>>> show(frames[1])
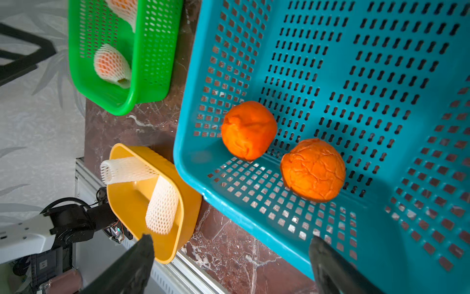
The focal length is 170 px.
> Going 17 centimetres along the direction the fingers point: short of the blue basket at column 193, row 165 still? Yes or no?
No
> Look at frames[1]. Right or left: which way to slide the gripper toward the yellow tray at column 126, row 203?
Left, as far as I can tell.
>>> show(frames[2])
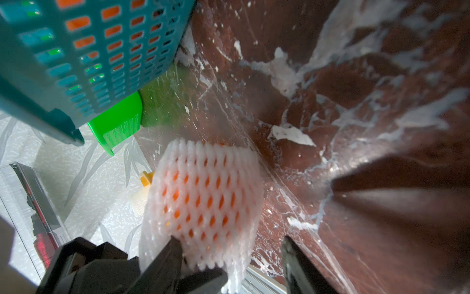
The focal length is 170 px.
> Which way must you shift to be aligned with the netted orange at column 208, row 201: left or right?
Left, that's it.
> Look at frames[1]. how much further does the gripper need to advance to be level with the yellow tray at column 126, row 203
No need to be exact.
Estimated 24 centimetres.
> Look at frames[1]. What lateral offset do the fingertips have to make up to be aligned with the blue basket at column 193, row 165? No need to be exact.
5 centimetres left, more or less.
